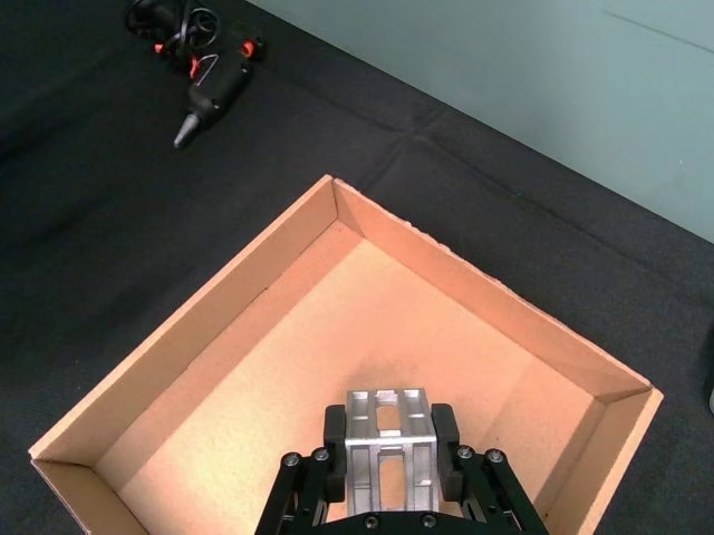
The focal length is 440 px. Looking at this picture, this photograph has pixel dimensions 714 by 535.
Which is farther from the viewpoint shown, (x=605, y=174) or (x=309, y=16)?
(x=309, y=16)

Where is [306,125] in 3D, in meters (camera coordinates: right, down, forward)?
(-0.039, -0.111, 0.340)

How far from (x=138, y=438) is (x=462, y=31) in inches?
23.57

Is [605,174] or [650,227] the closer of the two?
[650,227]

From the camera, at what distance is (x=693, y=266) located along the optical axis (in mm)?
284

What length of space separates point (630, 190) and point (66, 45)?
2.197ft

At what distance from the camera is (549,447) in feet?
0.794

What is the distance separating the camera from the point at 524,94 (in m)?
0.592

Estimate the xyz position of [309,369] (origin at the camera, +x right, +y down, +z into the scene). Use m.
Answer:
(-0.028, 0.060, 0.262)

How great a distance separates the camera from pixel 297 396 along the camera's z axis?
254 mm

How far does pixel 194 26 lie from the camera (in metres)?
0.335

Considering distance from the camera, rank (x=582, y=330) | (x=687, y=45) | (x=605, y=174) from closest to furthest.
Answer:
(x=582, y=330) < (x=687, y=45) < (x=605, y=174)

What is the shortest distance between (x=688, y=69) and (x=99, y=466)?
607 mm

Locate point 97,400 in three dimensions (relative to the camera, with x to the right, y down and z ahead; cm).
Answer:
(-12.3, 6.3, 20.7)

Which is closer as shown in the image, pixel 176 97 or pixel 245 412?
pixel 245 412

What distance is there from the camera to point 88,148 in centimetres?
33.7

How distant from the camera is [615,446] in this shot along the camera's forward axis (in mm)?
196

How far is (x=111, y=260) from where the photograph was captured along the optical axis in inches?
11.53

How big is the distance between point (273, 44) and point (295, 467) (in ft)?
1.176

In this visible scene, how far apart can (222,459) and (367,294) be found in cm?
12.7

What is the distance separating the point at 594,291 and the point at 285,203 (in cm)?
21.5

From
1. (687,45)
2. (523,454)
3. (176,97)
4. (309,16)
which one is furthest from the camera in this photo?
(309,16)

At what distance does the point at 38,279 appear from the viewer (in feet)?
0.935
